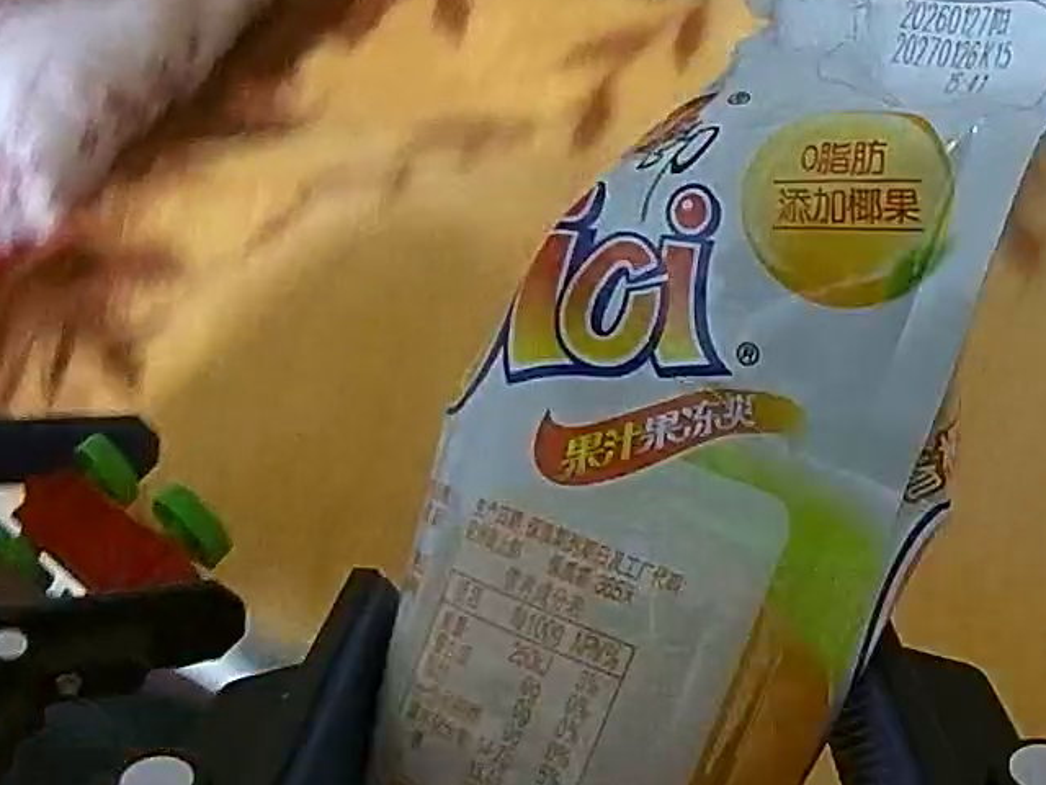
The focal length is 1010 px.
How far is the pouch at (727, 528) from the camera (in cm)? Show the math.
Actual size ≈ 4.9 cm
Edges: (455, 399), (889, 605)
Apparent size = √((889 - 455)² + (605 - 399)²) = 480 px
Depth = focal length · actual size / apparent size = 1010 · 4.9 / 480 = 10.3 cm
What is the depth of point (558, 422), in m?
0.100
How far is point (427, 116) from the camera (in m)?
0.450
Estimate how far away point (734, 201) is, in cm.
10.1
